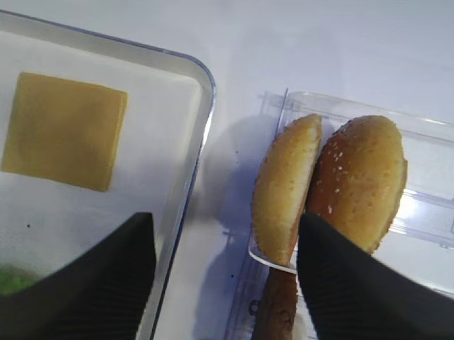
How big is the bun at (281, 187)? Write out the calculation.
Physical span ≈ 8.0 cm
Endpoints: (265, 255), (298, 119)
Apparent span = √((298 - 265)² + (255 - 119)²) = 140 px
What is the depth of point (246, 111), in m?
0.280
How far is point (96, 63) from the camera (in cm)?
28.8
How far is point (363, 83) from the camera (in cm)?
27.2
